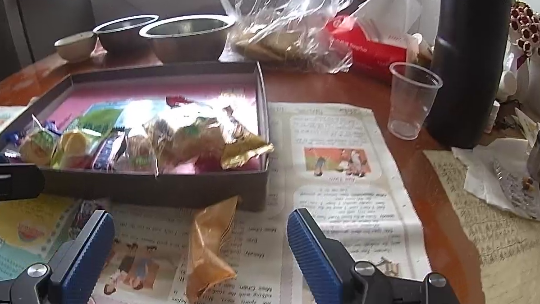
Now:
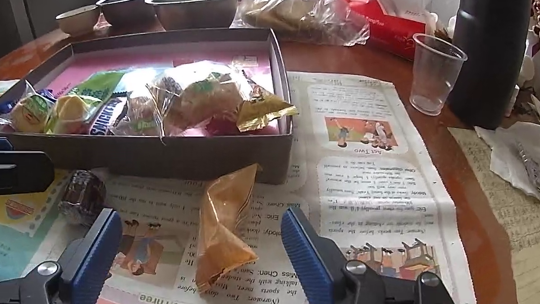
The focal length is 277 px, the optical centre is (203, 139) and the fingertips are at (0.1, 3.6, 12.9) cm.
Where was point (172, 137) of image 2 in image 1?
[166, 174]
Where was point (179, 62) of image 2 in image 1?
[171, 100]
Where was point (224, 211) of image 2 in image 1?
[209, 236]
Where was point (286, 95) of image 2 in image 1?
[266, 132]
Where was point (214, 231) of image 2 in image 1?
[200, 253]
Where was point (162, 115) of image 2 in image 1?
[157, 154]
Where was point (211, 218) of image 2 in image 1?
[198, 243]
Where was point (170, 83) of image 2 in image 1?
[163, 125]
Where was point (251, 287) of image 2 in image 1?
[233, 298]
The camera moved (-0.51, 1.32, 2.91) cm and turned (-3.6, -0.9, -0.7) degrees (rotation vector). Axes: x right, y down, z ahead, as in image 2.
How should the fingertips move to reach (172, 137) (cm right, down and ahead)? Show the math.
In image 1: (166, 174)
Lens distortion: small
Without the rotation = (166, 174) rotated by (3.6, 0.9, 0.7) degrees = (170, 156)
Parallax in y = 156 - 137 = 19 px
Pixels from centre = 156 - 139 = 17 px
Depth = (focal length × move down - pixels from centre × move ahead) / parallax = (277 × 1.32 - 17 × 2.91) / 19 = (365.64 - 49.47) / 19 = 316.17 / 19 = 16.6 cm
Right of the camera = (x - centre x) × depth / focal length = (172 - 203) × 16.6 / 277 = -1.9 cm
Down from the camera = (y - centre y) × depth / focal length = (137 - 139) × 16.6 / 277 = -0.1 cm
From the fingertips = (right, down, depth) - fingertips = (-1.9, -0.1, 16.6) - (0.1, 3.6, 12.9) = (-2.0, -3.7, 3.7) cm
Would the fingertips close on that exact spot? no
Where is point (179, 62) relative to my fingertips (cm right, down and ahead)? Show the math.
In image 1: (171, 100)
Lens distortion: too large to triangulate
Depth by eye ≈ 33.3 cm
Right of the camera ≈ -3.0 cm
Down from the camera ≈ -9.4 cm
From the fingertips = (right, down, depth) - fingertips = (-3.0, -9.4, 33.3) - (0.1, 3.6, 12.9) = (-3.1, -13.0, 20.4) cm
Would the fingertips close on that exact spot? no
